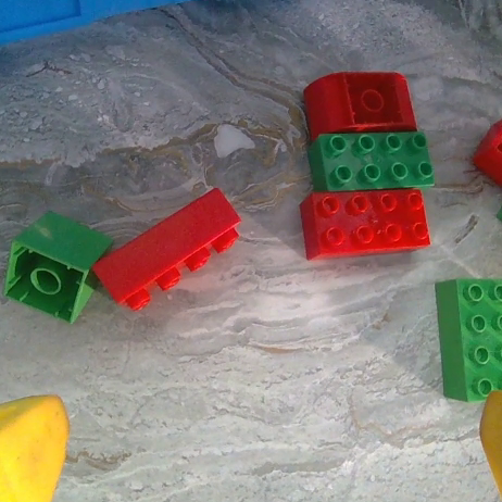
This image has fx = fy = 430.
If the red long brick at 168,250 is the target, is a leftward correction in the camera view the wrong move?
No.
Which way would a fan aimed from the red long brick at 168,250 at the green flat brick at 477,337 push the air, right or left as seen by the camera?
Right.
Which direction, right or left, in the camera's frame, would you tell someone to slide the green flat brick at 477,337 so it sits level with the gripper side to side?
Left.
